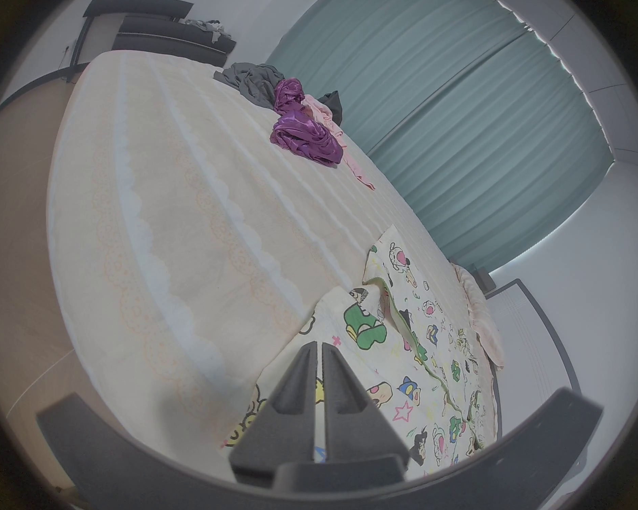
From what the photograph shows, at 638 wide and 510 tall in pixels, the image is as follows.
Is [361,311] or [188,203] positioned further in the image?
[361,311]

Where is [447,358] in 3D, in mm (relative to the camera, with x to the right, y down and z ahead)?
(254, 206, 268)

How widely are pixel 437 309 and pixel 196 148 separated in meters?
0.50

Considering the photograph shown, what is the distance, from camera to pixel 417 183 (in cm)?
131.3

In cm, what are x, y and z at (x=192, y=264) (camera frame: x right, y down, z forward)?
(-8.3, 0.6, 9.9)

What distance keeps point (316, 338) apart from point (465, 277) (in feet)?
4.46

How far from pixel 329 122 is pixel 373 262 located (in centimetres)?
54.8

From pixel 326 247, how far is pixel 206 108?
0.30 m

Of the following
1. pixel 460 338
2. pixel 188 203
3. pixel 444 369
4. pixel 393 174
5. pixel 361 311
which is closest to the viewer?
pixel 188 203

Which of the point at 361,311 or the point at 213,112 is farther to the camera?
the point at 213,112

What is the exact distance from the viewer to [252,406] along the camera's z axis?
0.08m

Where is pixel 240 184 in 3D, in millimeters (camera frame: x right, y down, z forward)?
(-82, -74, 167)

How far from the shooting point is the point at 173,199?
0.11m

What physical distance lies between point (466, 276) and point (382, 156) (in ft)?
3.81

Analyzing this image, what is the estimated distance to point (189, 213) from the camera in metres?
0.11

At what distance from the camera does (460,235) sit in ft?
4.32

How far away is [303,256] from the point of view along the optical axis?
0.17 m

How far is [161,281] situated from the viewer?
82mm

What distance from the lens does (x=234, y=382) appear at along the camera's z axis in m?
0.08

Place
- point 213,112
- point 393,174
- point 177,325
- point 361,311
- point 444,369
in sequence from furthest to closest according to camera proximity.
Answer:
point 393,174
point 444,369
point 213,112
point 361,311
point 177,325

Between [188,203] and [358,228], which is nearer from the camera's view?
[188,203]

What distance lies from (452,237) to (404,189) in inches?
24.56

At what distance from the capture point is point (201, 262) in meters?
0.10
